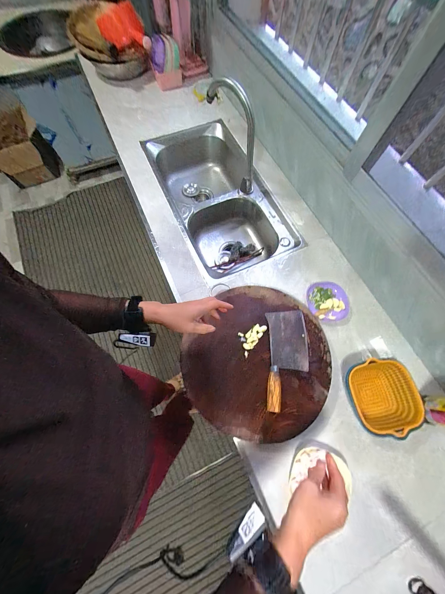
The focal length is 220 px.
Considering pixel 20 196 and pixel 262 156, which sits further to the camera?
pixel 20 196

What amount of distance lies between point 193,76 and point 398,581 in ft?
6.641

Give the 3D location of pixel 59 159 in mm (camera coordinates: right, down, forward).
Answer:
(-1460, -1234, 1986)

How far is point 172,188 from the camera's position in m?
1.178

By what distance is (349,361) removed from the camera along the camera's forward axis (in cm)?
67.2

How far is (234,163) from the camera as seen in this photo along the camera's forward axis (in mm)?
1152

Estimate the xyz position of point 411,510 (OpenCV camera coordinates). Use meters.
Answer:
(0.473, 0.534, 0.555)

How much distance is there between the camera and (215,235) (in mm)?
1050

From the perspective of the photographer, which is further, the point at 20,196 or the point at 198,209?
the point at 20,196

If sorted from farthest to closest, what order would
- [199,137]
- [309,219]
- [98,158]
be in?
1. [98,158]
2. [199,137]
3. [309,219]

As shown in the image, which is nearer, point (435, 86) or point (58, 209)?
point (435, 86)

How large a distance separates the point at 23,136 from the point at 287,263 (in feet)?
8.491

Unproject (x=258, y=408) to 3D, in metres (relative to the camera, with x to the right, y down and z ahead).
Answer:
(0.093, 0.288, 0.569)

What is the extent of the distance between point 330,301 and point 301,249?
219mm

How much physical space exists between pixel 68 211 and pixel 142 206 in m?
1.706

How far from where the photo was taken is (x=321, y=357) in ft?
2.036

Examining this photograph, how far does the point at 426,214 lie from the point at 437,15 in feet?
1.560

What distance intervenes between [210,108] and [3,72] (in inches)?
67.23

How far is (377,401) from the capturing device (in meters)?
0.619

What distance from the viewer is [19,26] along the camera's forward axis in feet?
4.783

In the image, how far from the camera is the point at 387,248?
25.97 inches

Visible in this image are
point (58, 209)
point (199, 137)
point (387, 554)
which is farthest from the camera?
point (58, 209)

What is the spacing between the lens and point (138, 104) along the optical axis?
116.7 centimetres
